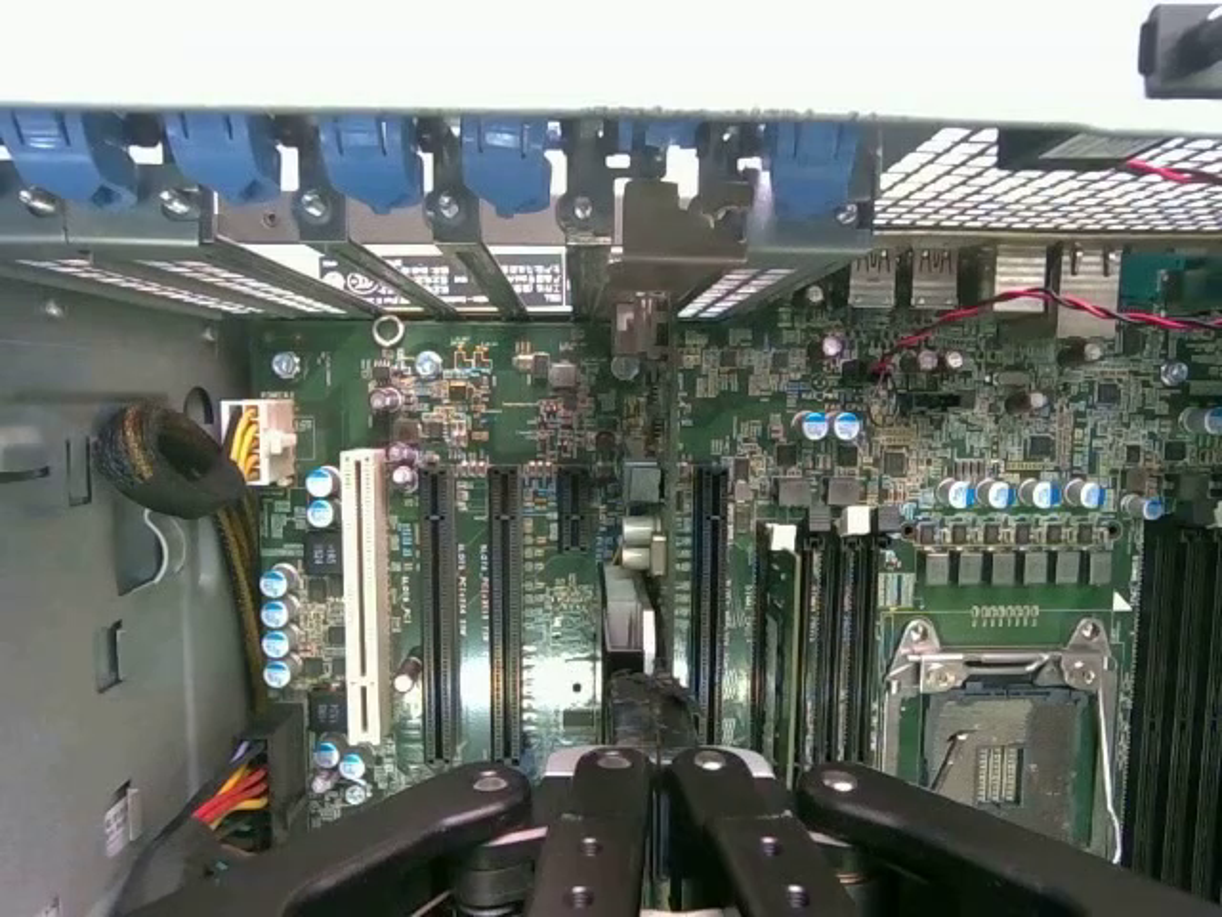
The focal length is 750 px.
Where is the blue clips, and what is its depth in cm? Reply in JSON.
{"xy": [363, 153], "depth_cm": 10.0}
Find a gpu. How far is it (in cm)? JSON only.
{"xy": [634, 612], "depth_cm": 16.1}
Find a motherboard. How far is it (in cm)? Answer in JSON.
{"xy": [526, 383], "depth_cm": 22.4}
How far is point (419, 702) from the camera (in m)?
0.23
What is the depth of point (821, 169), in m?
0.10
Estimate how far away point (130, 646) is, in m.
0.17
